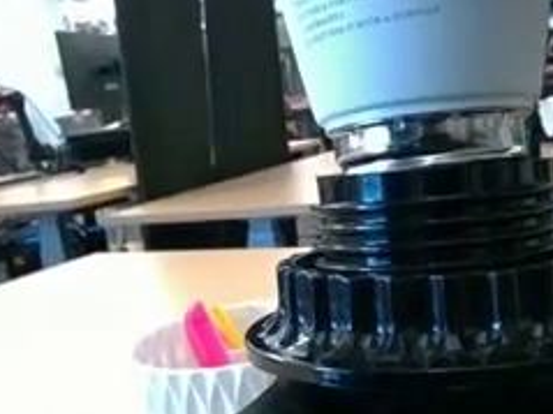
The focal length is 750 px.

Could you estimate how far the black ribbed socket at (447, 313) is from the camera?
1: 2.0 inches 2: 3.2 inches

2

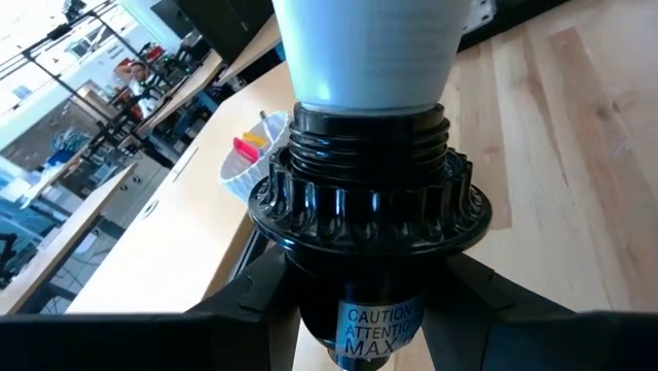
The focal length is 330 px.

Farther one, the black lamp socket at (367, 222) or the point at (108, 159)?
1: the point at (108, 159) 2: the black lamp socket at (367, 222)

1

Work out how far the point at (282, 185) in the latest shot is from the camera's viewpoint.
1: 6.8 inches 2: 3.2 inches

2

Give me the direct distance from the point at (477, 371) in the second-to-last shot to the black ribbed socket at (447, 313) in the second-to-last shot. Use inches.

0.3 inches

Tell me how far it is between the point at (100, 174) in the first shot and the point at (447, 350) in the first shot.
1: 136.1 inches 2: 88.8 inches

1

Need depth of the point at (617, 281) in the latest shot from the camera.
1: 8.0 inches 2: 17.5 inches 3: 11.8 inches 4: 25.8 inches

1

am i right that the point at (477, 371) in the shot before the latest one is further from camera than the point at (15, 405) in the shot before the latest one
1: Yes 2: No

2

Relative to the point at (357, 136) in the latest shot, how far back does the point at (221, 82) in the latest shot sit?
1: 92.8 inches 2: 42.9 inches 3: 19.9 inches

1

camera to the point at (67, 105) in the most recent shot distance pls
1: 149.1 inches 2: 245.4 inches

1

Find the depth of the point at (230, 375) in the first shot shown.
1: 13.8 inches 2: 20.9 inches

1

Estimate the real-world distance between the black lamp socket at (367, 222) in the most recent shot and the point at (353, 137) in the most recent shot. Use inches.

0.7 inches

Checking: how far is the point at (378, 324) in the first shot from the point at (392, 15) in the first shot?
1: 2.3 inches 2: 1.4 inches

2

